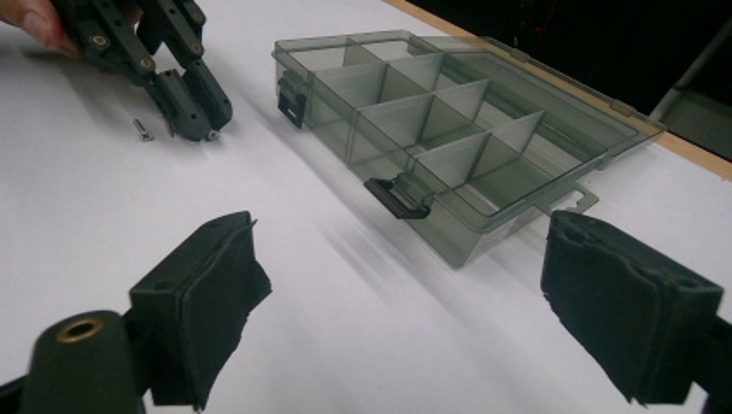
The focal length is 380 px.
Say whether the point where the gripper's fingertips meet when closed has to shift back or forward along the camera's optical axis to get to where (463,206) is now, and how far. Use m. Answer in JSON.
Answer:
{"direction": "forward", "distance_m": 0.058}

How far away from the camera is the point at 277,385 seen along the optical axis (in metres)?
0.141

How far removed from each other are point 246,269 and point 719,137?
5.962 feet

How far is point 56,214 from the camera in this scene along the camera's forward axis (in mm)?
179

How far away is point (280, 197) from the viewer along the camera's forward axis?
8.40 inches

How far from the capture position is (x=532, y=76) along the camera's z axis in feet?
1.324

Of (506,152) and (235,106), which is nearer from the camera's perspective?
(506,152)

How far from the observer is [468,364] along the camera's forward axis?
0.526 ft

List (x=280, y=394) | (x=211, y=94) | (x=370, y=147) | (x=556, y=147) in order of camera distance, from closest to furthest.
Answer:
(x=280, y=394), (x=370, y=147), (x=211, y=94), (x=556, y=147)

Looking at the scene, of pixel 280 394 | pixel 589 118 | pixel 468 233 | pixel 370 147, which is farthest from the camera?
pixel 589 118

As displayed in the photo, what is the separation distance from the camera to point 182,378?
0.062 meters

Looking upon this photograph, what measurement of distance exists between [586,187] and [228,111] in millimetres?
257

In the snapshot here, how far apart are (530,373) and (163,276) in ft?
0.516

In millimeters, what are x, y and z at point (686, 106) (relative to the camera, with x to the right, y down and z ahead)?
(1159, -364, 1345)

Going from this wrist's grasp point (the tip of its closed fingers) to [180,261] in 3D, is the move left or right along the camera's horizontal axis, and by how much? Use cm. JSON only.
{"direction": "left", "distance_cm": 4.3}

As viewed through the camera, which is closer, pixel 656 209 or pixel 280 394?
pixel 280 394

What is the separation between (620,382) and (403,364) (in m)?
0.098

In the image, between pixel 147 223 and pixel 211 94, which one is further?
pixel 211 94

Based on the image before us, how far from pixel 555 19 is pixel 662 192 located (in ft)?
6.004

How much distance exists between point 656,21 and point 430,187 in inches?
64.74

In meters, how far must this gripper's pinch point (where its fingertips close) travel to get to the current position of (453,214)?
0.073

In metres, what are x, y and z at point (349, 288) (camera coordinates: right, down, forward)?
(-0.007, 0.039, 0.177)

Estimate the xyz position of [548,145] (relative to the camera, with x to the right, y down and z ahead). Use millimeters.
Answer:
(128, -43, 263)

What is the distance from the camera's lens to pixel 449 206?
176mm

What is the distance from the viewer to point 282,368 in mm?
146

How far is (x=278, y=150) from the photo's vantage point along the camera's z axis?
0.798 feet

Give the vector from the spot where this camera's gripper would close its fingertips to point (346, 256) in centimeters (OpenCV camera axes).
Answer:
(-1.8, 1.9, 7.9)
